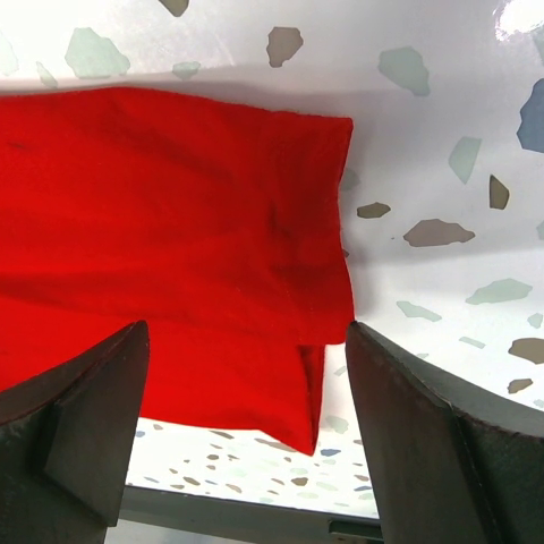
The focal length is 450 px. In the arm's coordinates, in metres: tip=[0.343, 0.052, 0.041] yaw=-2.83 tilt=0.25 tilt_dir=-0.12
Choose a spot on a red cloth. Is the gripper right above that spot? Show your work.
Red cloth: at (49, 220)
Spot straight below the gripper: (263, 277)
Error right in the image ≈ -0.088 m
Error up in the image ≈ 0.010 m
Image right, in the arm's axes = (cos(yaw), sin(yaw)) = (cos(-2.83), sin(-2.83)) = (-0.952, -0.307)
Image up, in the arm's axes = (-sin(yaw), cos(yaw)) = (0.307, -0.952)
Move = error right * image right + error up * image up = -0.088 * (-0.952, -0.307) + 0.010 * (0.307, -0.952) = (0.087, 0.017) m
Goal = tip + move = (0.343, 0.052) + (0.087, 0.017) = (0.430, 0.069) m
Distance to move = sqrt(0.087^2 + 0.017^2) = 0.089 m
Lined up (within 0.02 m)? 0.089 >= 0.02, so no
